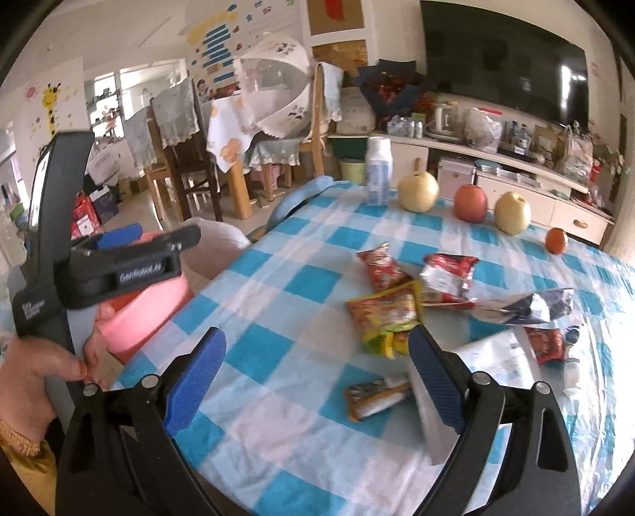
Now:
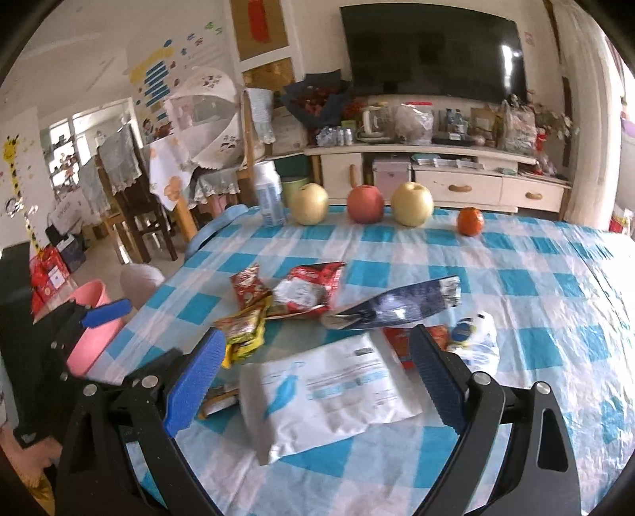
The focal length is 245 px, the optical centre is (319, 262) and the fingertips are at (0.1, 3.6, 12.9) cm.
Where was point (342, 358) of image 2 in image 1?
[503, 350]
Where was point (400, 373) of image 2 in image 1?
[536, 368]
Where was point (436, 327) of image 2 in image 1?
[556, 330]
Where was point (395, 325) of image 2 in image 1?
[531, 324]
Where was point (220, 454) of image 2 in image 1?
[379, 461]
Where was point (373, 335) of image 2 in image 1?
[517, 331]
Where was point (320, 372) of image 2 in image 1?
[491, 363]
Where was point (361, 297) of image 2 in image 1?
[490, 294]
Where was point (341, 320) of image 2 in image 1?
[497, 315]
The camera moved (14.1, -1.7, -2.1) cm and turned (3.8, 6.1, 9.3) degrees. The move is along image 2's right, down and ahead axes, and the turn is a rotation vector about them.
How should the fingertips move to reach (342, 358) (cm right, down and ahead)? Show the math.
Same point in image 1: (503, 350)
Lens distortion: too large to triangulate
Depth: about 20.0 cm
Right of the camera: about 2.0 cm
Down from the camera: about 8.2 cm
Offset = (right, down, depth) - fingertips = (2.0, 8.2, 20.0) - (0.1, 3.6, 12.9) = (1.9, 4.6, 7.1) cm
Between the fingers? no
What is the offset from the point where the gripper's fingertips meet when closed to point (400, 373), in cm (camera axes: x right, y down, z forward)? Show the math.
Same point in image 1: (536, 368)
Lens distortion: too large to triangulate
Depth: about 19.0 cm
Right of the camera: about 7.1 cm
Down from the camera: about 9.7 cm
Offset = (right, down, depth) - fingertips = (7.1, 9.7, 19.0) - (0.1, 3.6, 12.9) = (7.0, 6.1, 6.1) cm
Between the fingers? no
